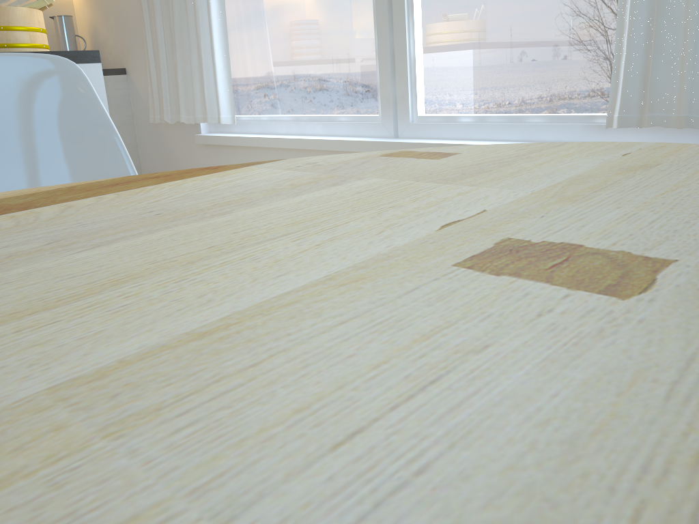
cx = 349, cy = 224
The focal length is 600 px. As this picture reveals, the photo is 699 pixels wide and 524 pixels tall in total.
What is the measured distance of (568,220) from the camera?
390 millimetres

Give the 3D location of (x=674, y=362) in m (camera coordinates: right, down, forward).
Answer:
(0.11, 0.05, 0.20)

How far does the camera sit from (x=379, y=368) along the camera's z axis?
213mm

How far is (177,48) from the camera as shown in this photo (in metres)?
3.19

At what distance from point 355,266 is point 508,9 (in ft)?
6.76

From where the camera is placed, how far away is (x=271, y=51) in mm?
3031

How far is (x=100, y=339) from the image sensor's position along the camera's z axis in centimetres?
25

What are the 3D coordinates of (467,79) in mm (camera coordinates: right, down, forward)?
(452, -555, 2320)

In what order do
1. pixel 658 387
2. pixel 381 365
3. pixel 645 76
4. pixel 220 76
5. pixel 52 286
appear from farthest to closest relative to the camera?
pixel 220 76
pixel 645 76
pixel 52 286
pixel 381 365
pixel 658 387

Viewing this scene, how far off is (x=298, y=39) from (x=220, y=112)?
1.85 ft

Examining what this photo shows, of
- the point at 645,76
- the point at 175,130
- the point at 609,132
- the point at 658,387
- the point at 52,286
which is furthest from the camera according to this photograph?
the point at 175,130

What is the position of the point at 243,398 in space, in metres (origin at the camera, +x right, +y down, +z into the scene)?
(-0.03, 0.06, 0.20)

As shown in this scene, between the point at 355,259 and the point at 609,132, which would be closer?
the point at 355,259

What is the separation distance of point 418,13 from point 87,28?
8.79 feet

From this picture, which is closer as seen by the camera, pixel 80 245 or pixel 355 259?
pixel 355 259

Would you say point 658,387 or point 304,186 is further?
point 304,186

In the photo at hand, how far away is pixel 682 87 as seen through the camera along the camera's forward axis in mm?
1631

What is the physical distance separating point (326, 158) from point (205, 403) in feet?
1.87

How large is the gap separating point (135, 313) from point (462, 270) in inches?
6.3

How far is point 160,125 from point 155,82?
0.97ft

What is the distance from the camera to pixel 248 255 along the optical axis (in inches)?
14.2

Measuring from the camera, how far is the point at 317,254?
0.35m

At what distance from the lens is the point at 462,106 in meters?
2.36
